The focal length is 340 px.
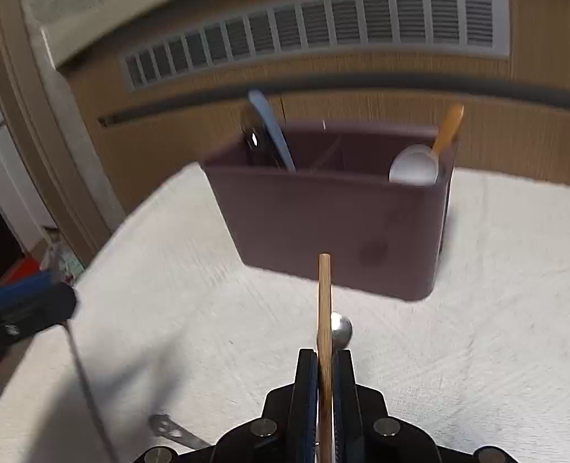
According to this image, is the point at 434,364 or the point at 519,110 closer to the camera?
the point at 434,364

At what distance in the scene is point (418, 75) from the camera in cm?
35.1

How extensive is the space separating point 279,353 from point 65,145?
0.68 metres

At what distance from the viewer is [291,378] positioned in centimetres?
21.9

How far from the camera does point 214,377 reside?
23.2cm

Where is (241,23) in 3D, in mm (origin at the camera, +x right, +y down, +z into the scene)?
(-65, -280, 397)

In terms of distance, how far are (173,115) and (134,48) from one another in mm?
147

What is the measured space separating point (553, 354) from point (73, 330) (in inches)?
17.19

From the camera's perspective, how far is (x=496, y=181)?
351mm

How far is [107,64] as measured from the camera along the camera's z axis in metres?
0.53

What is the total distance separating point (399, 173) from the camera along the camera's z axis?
9.62 inches

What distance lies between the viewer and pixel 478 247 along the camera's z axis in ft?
0.90

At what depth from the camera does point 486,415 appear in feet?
0.52

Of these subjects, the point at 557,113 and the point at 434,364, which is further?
the point at 557,113

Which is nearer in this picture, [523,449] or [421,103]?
[523,449]

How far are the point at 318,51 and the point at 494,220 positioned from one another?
284mm

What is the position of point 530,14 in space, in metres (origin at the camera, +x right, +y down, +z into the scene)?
(0.244, -0.242, 0.237)
